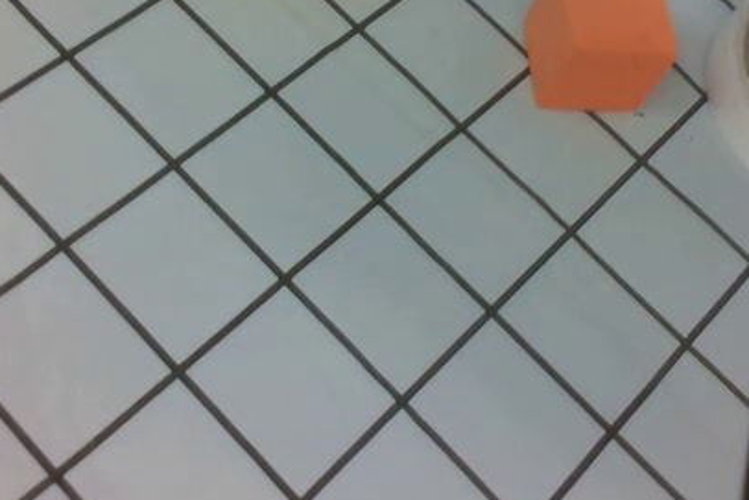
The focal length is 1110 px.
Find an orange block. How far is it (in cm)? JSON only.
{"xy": [602, 41], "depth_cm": 35.0}
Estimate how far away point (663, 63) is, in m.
0.356
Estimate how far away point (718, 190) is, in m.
0.378
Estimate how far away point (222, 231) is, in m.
0.330
